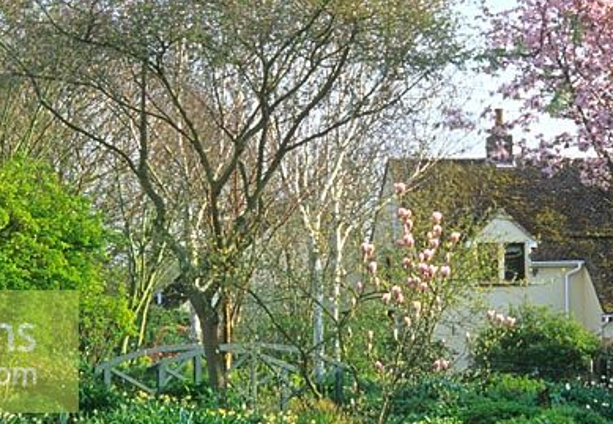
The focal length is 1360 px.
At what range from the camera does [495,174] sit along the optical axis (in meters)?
33.6

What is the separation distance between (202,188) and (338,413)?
9.57 meters

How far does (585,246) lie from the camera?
35916 mm

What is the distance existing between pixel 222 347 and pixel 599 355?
12.0 m

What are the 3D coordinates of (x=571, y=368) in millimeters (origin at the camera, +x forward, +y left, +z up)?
(26413, -5163, -3041)

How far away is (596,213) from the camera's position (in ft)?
117

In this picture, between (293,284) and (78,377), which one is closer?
(78,377)

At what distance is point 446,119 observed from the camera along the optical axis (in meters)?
27.9

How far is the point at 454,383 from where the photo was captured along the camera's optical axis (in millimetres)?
21410

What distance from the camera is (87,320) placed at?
1900 cm

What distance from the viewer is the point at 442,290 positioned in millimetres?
15883

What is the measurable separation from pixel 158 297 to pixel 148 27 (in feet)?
84.1

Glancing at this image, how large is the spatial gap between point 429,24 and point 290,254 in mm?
15880

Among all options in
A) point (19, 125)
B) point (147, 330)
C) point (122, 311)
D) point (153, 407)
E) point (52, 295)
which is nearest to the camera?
point (153, 407)

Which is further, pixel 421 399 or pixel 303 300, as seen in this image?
pixel 303 300

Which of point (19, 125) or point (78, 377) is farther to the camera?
point (19, 125)

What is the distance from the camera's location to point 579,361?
2641cm

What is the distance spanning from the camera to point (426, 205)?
99.3 feet

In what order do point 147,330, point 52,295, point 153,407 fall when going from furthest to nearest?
point 147,330 > point 52,295 > point 153,407

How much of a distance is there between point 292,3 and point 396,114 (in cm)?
925

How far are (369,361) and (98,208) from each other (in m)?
8.47

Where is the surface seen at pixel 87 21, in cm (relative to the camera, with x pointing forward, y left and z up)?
(1722, 275, 239)

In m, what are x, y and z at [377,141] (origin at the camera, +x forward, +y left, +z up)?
(30.00, -1.56, 1.56)
